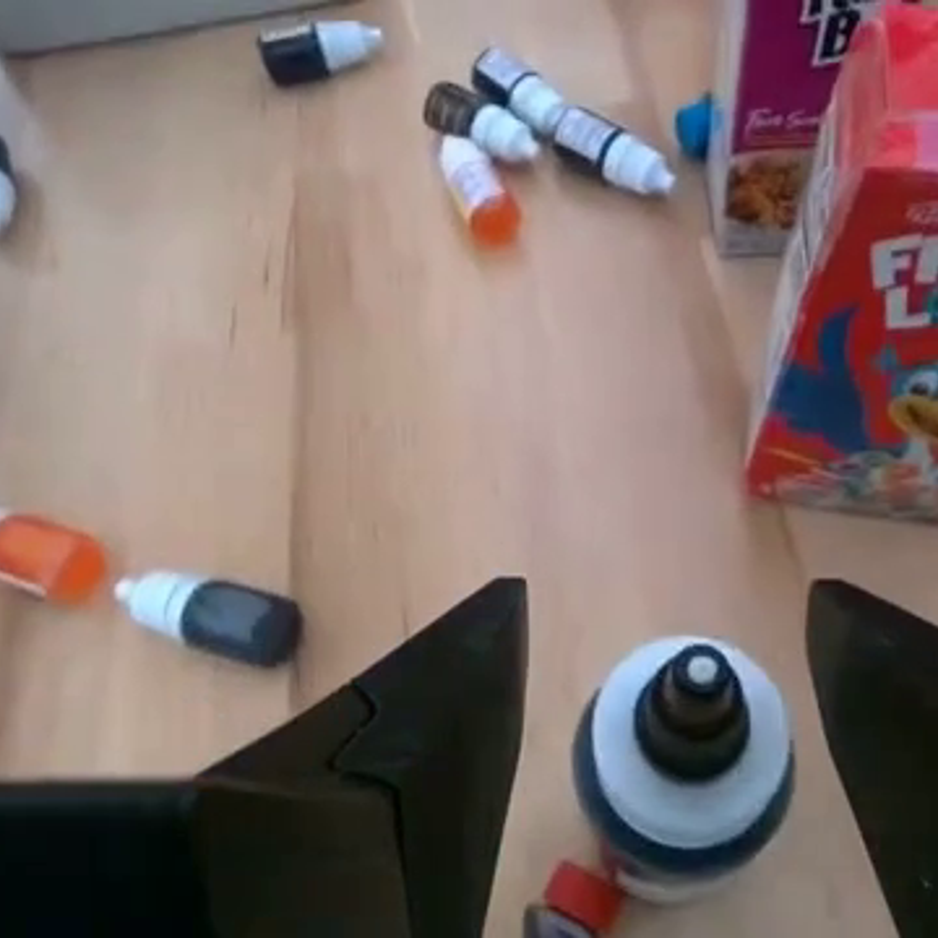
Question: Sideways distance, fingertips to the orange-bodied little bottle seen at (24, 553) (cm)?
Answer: 16.0 centimetres to the left

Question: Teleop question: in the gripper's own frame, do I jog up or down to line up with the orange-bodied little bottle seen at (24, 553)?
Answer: down

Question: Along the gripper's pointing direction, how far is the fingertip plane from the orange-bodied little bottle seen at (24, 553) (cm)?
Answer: 10.2 centimetres

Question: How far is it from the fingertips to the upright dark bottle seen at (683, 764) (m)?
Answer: 0.018 metres

